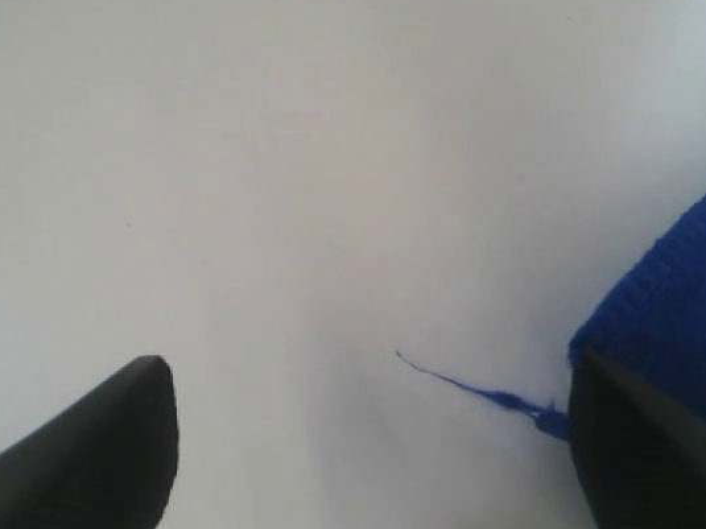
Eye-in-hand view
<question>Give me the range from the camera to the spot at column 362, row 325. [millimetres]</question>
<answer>About 209 mm.</answer>
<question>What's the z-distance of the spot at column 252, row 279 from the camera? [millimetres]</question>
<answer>It's roughly 218 mm from the lens.</answer>
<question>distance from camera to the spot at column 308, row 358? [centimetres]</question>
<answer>Roughly 20.6 cm from the viewpoint.</answer>
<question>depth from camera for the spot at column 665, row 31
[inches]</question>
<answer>Its depth is about 10.0 in.</answer>
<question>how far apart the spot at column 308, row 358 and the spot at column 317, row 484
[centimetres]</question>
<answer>Roughly 3.7 cm.</answer>
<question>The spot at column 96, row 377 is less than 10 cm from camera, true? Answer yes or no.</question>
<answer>No</answer>
